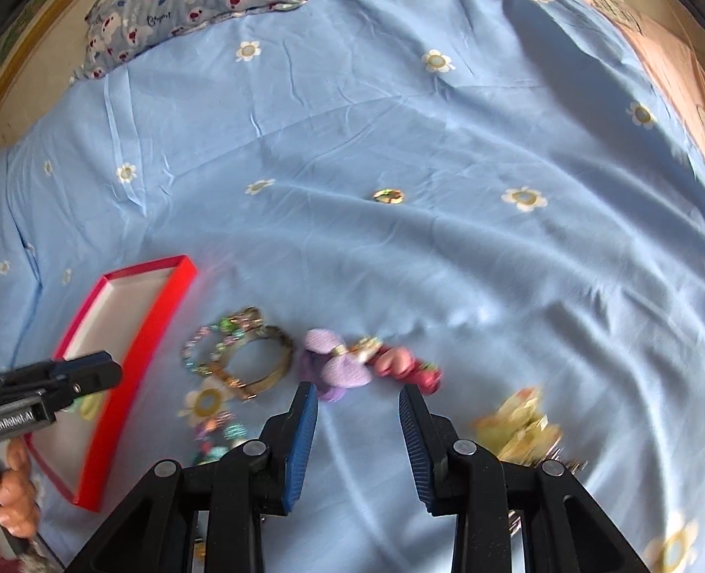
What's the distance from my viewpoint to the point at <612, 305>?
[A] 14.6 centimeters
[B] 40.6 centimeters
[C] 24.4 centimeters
A
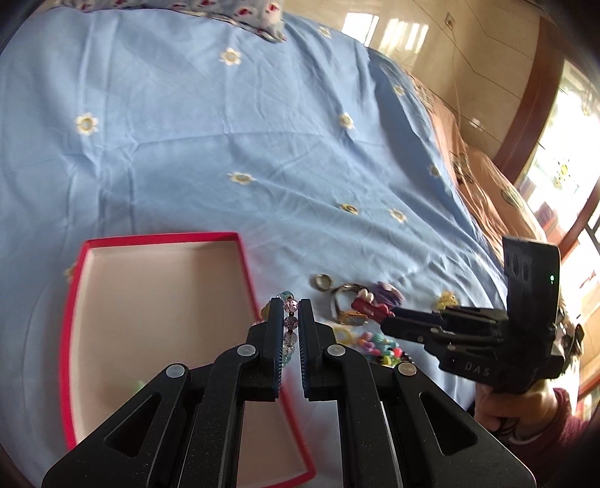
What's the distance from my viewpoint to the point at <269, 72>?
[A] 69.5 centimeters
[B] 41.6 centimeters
B
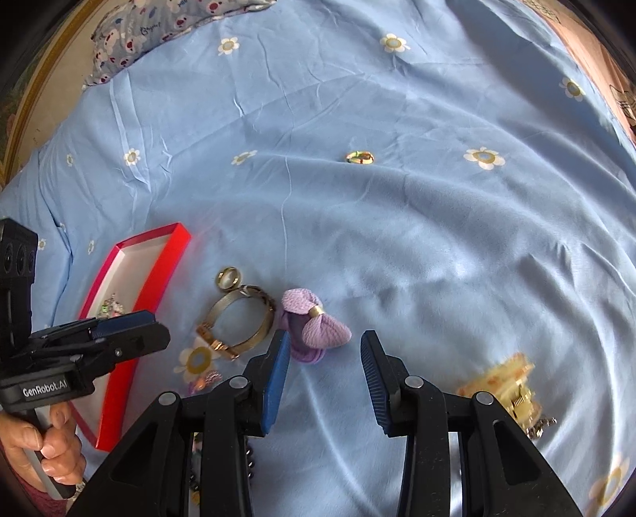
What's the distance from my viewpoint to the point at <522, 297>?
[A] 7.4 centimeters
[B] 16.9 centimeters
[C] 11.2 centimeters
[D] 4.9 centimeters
C
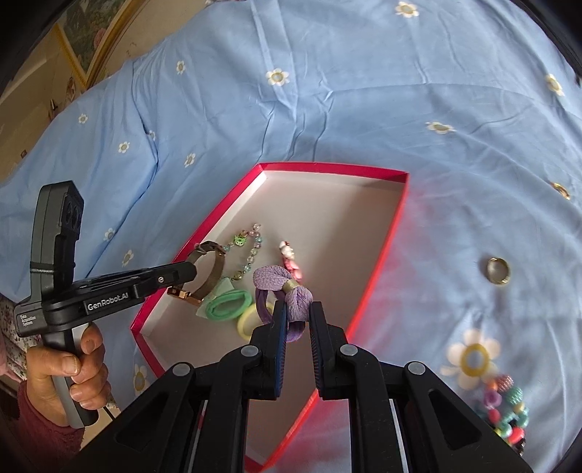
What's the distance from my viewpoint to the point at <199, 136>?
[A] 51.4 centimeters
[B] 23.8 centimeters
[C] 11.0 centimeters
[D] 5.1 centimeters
A
